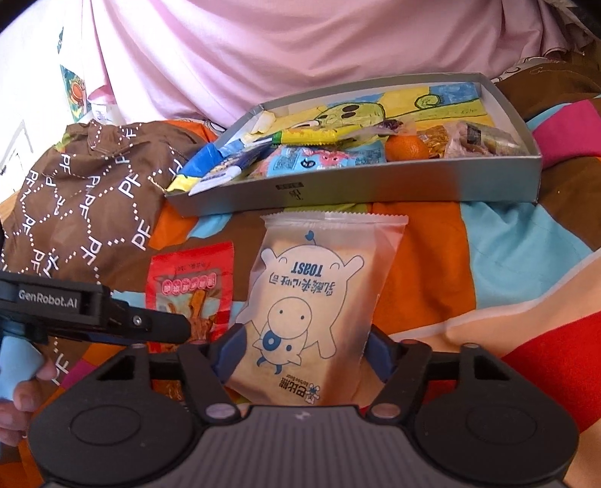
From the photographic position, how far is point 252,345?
0.520ft

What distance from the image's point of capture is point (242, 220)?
0.256 m

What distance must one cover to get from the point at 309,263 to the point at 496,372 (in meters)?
0.120

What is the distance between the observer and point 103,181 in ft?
1.087

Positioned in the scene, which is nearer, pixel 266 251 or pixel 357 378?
pixel 357 378

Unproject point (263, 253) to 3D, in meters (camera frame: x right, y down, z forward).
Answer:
(-0.024, 0.006, 0.185)

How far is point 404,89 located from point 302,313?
0.341m

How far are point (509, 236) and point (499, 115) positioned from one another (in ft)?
0.527

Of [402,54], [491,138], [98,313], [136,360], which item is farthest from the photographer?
[402,54]

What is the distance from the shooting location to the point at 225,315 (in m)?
0.199

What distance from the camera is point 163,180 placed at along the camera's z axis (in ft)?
1.070

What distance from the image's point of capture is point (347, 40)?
337 millimetres

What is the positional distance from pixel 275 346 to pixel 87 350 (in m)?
0.225

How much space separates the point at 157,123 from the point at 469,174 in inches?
17.14

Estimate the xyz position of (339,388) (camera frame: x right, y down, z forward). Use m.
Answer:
(0.019, 0.070, 0.125)

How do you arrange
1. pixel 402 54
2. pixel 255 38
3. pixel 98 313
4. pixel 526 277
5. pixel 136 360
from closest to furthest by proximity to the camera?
pixel 136 360
pixel 98 313
pixel 526 277
pixel 402 54
pixel 255 38

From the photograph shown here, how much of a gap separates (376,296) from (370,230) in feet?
0.127

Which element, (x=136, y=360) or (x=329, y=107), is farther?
(x=329, y=107)

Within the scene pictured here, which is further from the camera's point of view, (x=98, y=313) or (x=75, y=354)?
(x=75, y=354)

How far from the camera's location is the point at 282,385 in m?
0.135

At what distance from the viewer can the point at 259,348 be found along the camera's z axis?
0.155 m

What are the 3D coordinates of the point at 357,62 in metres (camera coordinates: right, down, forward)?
(0.082, -0.267, 0.346)

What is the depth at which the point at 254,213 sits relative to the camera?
25.4 centimetres
